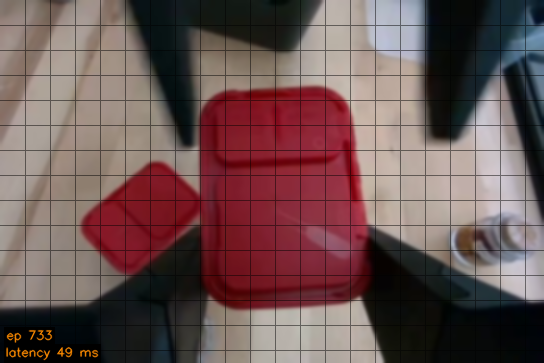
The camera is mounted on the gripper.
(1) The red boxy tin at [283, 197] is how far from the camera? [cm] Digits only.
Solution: 9.1
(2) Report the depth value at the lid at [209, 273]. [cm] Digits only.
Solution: 8.7
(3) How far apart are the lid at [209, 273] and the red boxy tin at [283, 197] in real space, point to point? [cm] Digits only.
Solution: 2.9
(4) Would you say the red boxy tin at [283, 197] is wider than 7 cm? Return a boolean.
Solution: false
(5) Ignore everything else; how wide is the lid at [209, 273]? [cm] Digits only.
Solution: 4.5
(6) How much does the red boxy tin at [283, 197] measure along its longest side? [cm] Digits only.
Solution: 6.3
